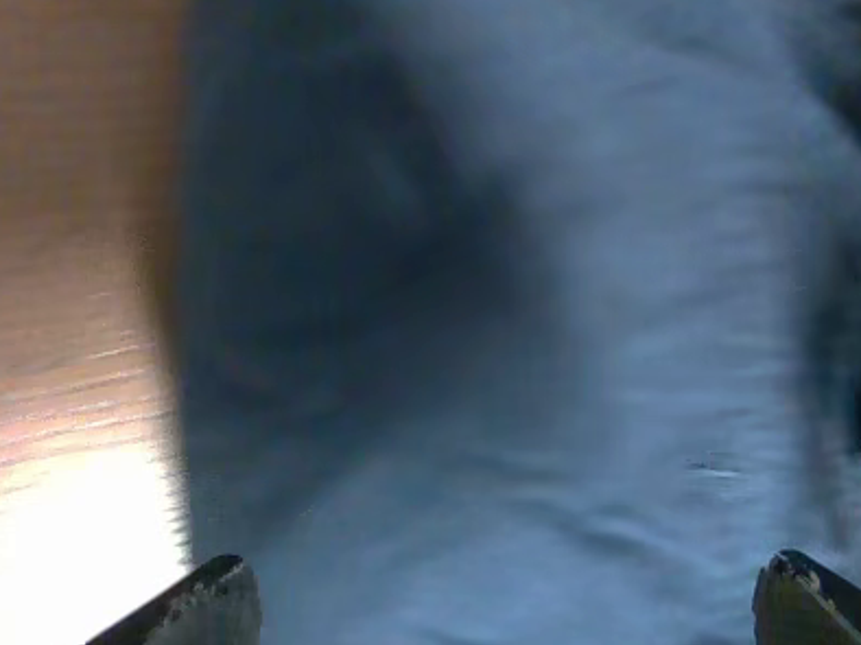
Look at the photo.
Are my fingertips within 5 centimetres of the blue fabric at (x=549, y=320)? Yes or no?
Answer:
No
